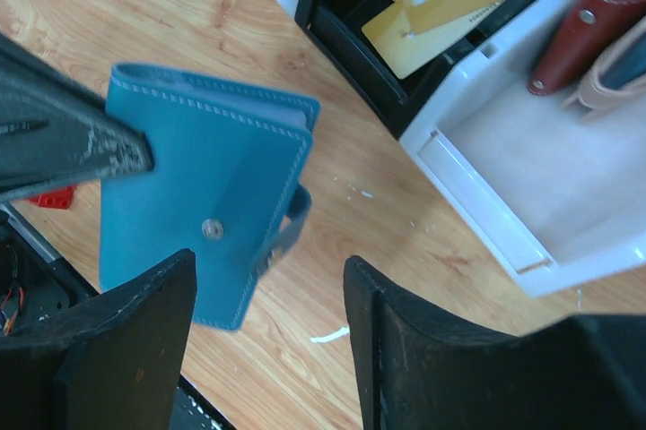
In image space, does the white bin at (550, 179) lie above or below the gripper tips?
Above.
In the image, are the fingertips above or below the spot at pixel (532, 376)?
Above.
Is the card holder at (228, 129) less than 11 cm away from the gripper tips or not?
Yep.
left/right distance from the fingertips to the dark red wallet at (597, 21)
13.9 cm right.
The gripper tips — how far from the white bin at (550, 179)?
20.0 cm.
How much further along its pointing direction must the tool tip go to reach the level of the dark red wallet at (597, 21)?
8.5 cm.
